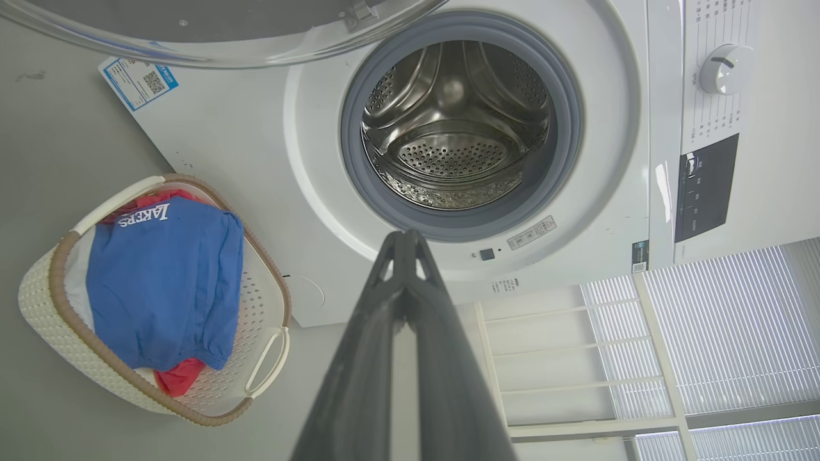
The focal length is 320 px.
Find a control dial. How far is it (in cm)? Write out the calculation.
Location: (724, 67)
Edge pixels: (721, 94), (729, 44)
Size in pixels = √((729 - 721)² + (94 - 44)²) = 51 px
Actual size ≈ 5.7 cm
Distance from the camera = focal length · actual size / size in pixels = 320 · 5.7 / 51 = 35.8 cm
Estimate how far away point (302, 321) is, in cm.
71.9
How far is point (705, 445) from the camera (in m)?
1.421
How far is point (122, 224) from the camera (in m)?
0.355
